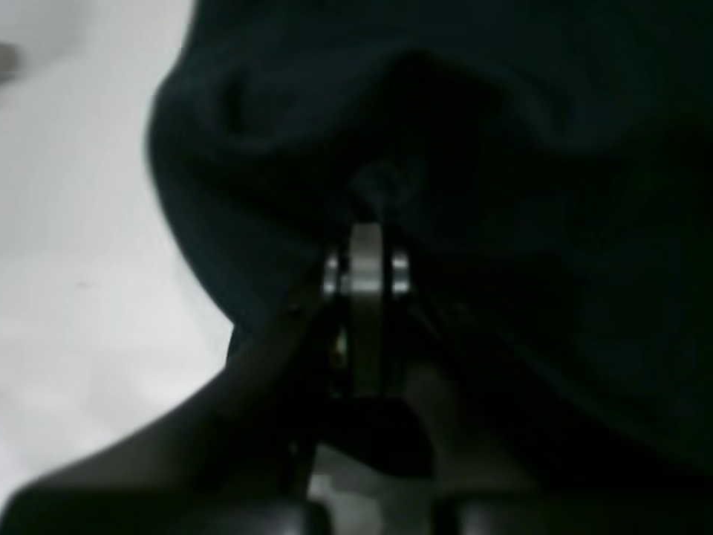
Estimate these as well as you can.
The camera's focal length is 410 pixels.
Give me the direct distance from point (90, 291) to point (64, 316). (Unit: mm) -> About 13 mm apart.
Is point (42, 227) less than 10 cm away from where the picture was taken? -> no
